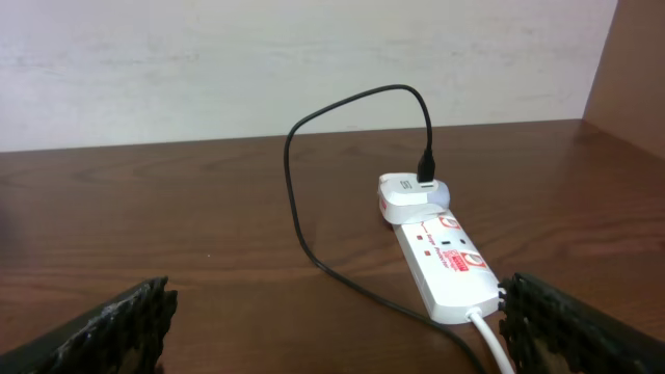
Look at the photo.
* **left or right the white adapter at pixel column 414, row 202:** right
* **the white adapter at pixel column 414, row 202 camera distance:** 336 mm
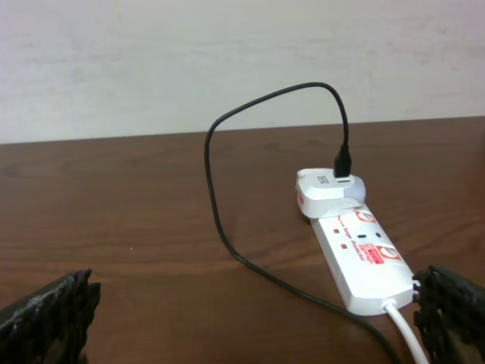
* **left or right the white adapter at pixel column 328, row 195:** right
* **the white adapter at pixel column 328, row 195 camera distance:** 336 mm
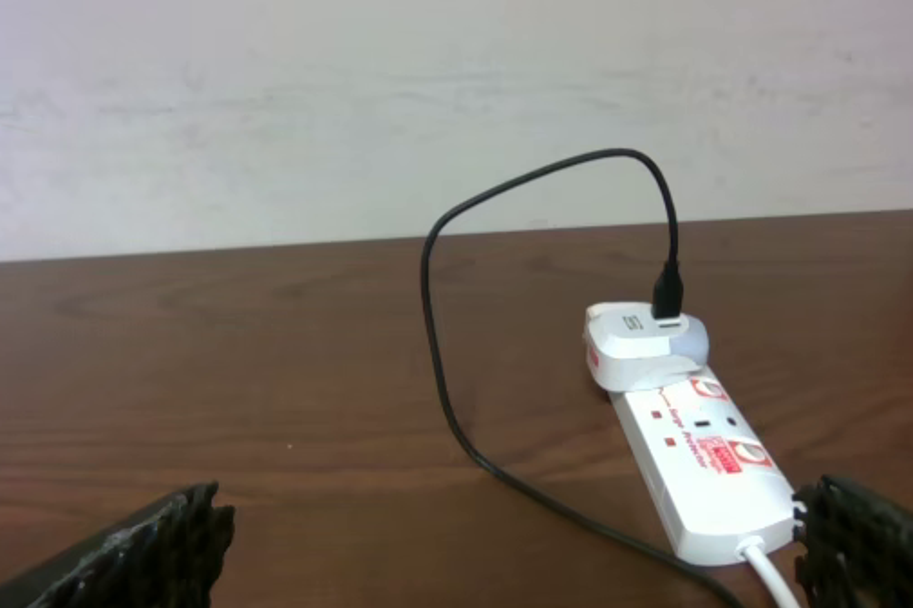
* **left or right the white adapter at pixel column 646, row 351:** right
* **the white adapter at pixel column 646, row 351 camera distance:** 336 mm
